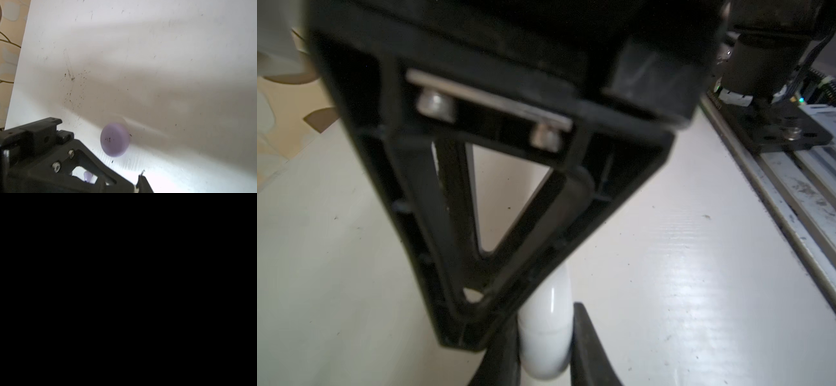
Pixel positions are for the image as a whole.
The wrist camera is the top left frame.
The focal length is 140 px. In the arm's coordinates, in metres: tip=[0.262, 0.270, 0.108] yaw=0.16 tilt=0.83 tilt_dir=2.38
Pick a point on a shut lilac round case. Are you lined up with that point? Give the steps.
Shut lilac round case: pixel (114, 139)
Where the gripper would land if it went straight down: (161, 159)
Gap right in the image ≈ -0.060 m
Gap up in the image ≈ 0.023 m
Image right, in the arm's axes = (cos(yaw), sin(yaw)) = (cos(0.16), sin(0.16)) = (0.987, 0.159)
Image up, in the arm's axes = (-sin(yaw), cos(yaw)) = (-0.159, 0.987)
Move = gap right × image right + gap up × image up = -0.060 × (0.987, 0.159) + 0.023 × (-0.159, 0.987) = (-0.063, 0.013) m
Target = tip + move = (0.262, 0.270) + (-0.063, 0.013) = (0.199, 0.283) m
Length of the move = √((-0.063)² + 0.013²) = 0.064 m
Lined up (within 0.02 m)? 0.064 ≥ 0.02, so no
